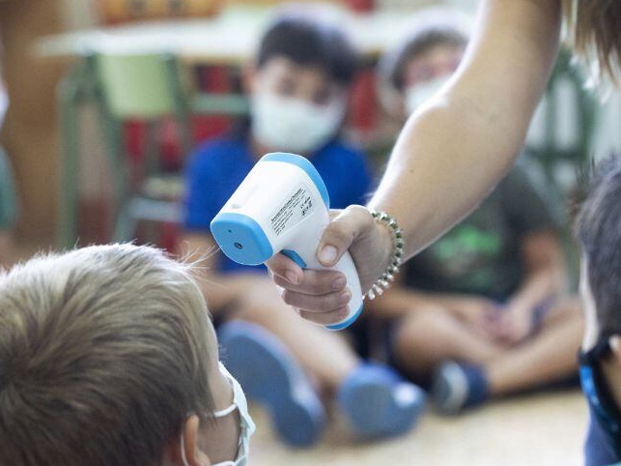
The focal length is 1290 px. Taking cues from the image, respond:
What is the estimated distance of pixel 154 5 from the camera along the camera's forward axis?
15.2 feet

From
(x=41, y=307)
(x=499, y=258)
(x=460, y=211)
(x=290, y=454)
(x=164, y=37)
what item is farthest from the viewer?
(x=164, y=37)

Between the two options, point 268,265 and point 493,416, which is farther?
point 493,416

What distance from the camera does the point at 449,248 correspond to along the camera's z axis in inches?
119

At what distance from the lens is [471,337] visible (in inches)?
115

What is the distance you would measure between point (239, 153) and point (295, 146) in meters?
0.14

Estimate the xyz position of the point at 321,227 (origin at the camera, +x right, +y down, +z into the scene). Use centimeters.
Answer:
(1, 0, 108)

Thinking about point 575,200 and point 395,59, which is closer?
point 575,200

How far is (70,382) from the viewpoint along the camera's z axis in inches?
36.7

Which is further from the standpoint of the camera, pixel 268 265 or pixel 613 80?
pixel 613 80

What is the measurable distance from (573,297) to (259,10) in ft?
5.76

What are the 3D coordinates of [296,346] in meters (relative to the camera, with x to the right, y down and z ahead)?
(-0.03, 0.24, 2.76)

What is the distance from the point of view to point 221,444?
3.42ft

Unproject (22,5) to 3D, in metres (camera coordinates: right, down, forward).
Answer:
(-1.06, -0.84, 4.75)

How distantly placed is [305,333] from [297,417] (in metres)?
0.25

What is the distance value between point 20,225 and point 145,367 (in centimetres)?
386

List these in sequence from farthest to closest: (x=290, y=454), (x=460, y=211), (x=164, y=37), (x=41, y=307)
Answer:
(x=164, y=37) → (x=290, y=454) → (x=460, y=211) → (x=41, y=307)

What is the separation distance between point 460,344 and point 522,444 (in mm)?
352

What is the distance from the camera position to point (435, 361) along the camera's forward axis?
9.50ft

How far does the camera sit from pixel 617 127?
439 cm

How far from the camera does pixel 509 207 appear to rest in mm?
3051

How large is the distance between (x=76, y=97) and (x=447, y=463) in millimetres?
1824

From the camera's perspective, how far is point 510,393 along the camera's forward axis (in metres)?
2.91
